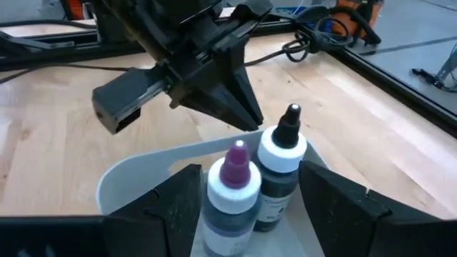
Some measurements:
### gripper needs to line up with the black-tipped bottle seen at column 278, row 157. which way should it move sideways, left or right?
A: left
B: right
B

### On screen, must the black-tipped bottle seen at column 278, row 157 move down or up to reach the purple-capped bottle seen at column 232, row 199?
A: down
B: up
A

